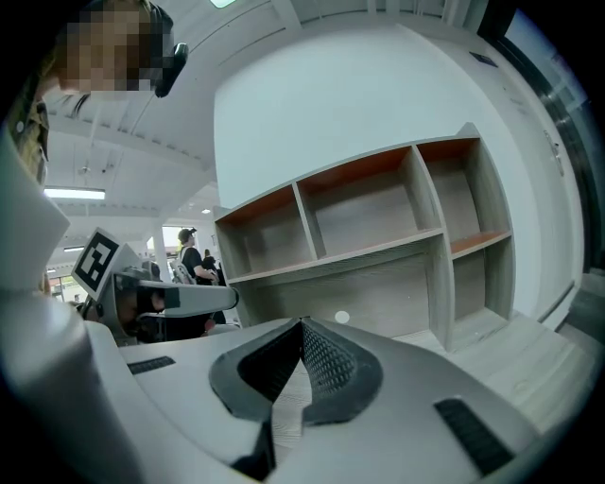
- Find the distance between the spot at pixel (194, 309) and the camera. No need to be exact.
- About 113 millimetres
- depth from camera for the spot at pixel (348, 265)
No need to be exact.
- About 428 millimetres
- Is the distance from the camera to the spot at pixel (307, 195) greater than the distance to the spot at pixel (211, 141)?
- Nope
- Let me know the depth of the spot at pixel (300, 255). No need to be exact.
- About 491 millimetres
- does the camera sit more than 600 millimetres from the spot at pixel (358, 140)
- Nope
